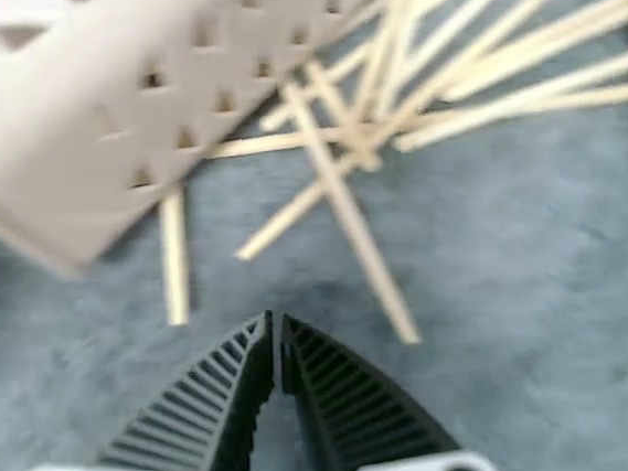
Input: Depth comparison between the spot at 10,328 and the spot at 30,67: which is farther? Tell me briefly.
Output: the spot at 10,328
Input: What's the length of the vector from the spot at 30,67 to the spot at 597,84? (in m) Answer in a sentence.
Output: It's about 0.151m.
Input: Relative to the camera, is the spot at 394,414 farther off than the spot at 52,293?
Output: No
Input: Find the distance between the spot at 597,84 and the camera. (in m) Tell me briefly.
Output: About 0.152m from the camera.
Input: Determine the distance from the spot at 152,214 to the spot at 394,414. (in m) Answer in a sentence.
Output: My estimate is 0.097m.
